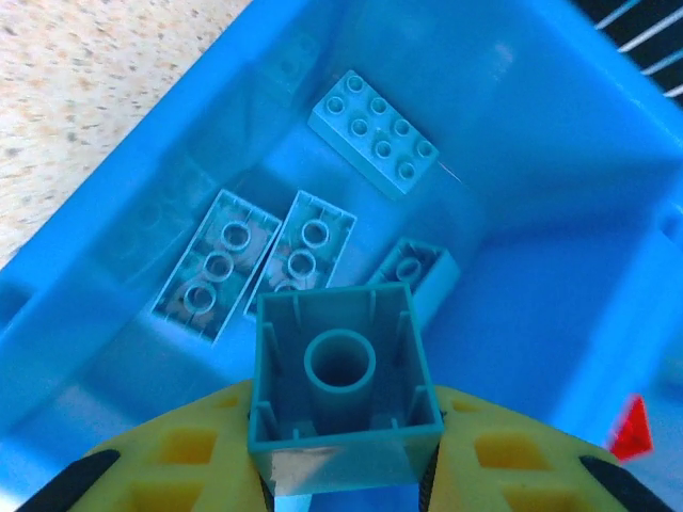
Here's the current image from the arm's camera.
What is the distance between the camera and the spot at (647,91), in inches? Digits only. 5.5
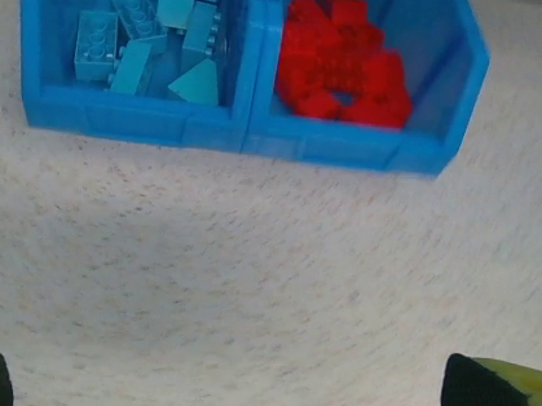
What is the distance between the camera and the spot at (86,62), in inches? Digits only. 15.0
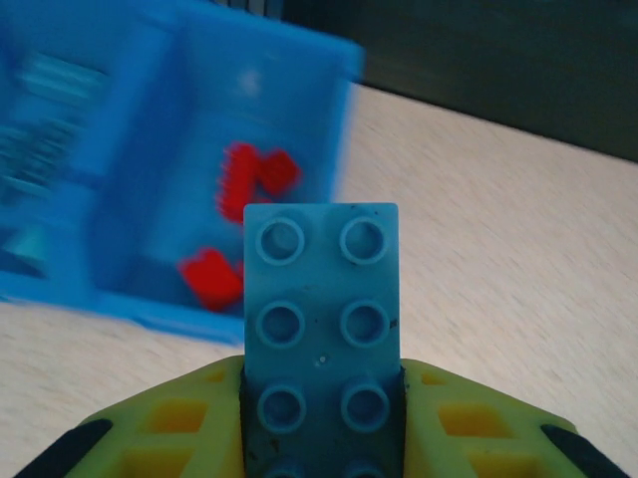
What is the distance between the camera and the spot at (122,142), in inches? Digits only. 9.6
